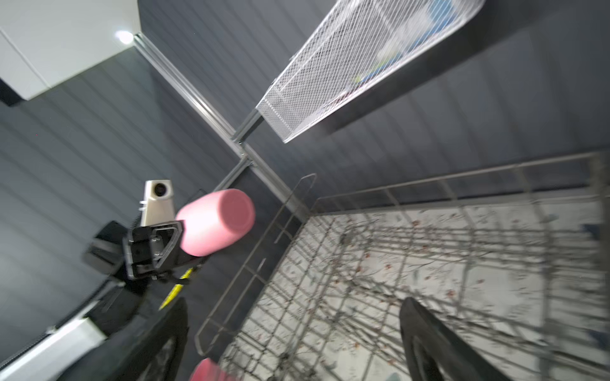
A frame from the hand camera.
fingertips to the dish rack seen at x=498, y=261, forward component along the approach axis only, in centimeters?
roughly 20.1 centimeters
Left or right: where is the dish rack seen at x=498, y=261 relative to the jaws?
right
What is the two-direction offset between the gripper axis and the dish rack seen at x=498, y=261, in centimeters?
34.7 centimeters right; 17.9 centimeters down
